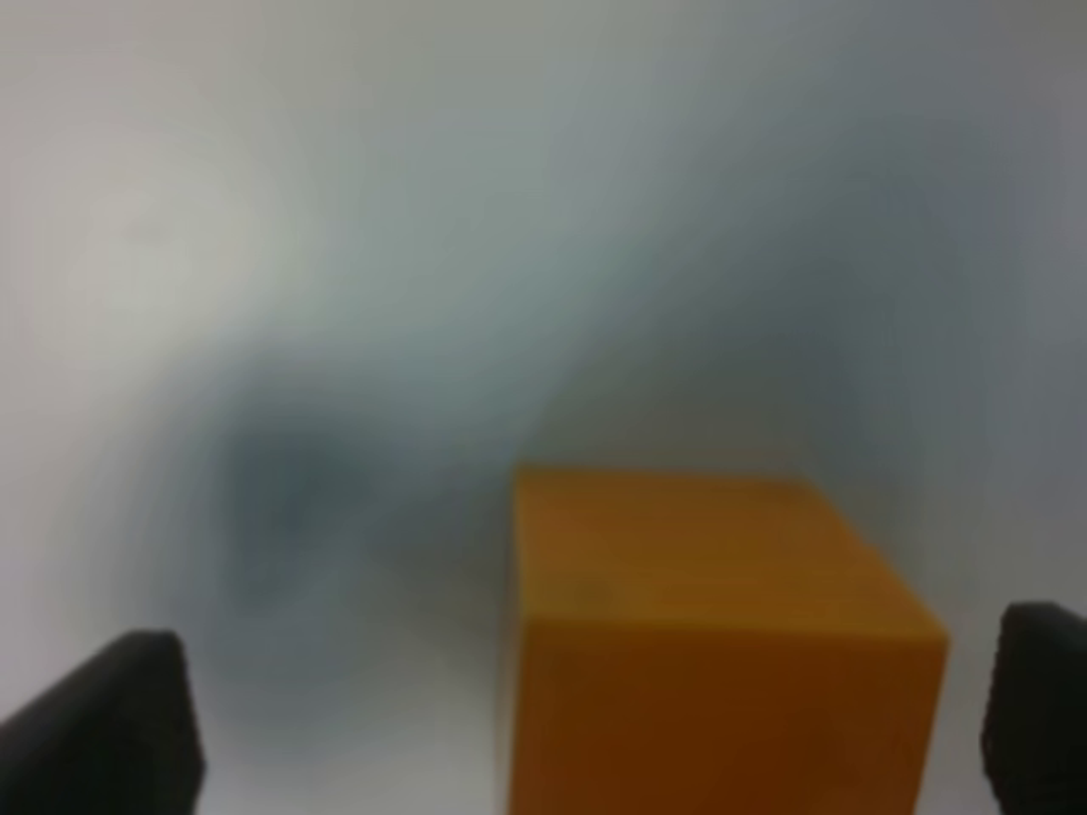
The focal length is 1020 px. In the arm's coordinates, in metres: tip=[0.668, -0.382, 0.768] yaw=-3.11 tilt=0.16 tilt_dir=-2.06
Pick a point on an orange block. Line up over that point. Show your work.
Orange block: pixel (714, 646)
Going straight down, the gripper lands at: (579, 676)
Gap right in the image ≈ 0.010 m
Gap up in the image ≈ 0.016 m
Image right, in the arm's axes = (cos(yaw), sin(yaw)) = (cos(-3.11), sin(-3.11)) = (-1.000, -0.032)
Image up, in the arm's axes = (-sin(yaw), cos(yaw)) = (0.032, -1.000)
Move = gap right · image right + gap up · image up = 0.010 · (-1.000, -0.032) + 0.016 · (0.032, -1.000) = (-0.009, -0.016) m
Goal = tip + move = (0.668, -0.382) + (-0.009, -0.016) = (0.659, -0.398) m
Distance to move = √((-0.009)² + (-0.016)²) = 0.018 m
Lined up to begin with (within 0.02 m)? 0.018 < 0.02, so yes
